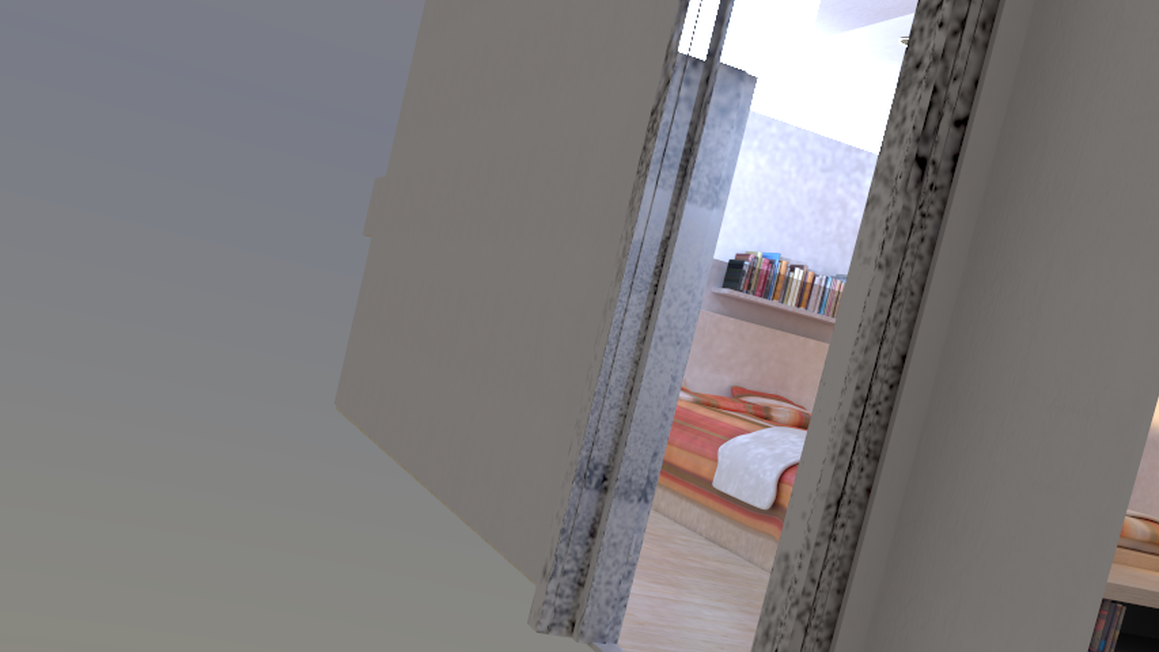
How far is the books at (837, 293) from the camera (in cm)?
742.9
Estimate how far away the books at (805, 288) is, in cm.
730.7
